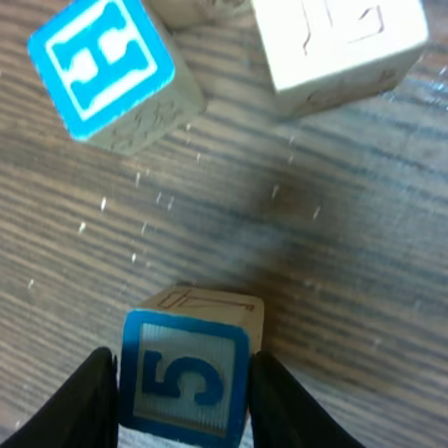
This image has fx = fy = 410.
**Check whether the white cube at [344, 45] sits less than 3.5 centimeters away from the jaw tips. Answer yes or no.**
No.

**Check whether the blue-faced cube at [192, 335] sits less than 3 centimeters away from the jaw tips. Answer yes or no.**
Yes.

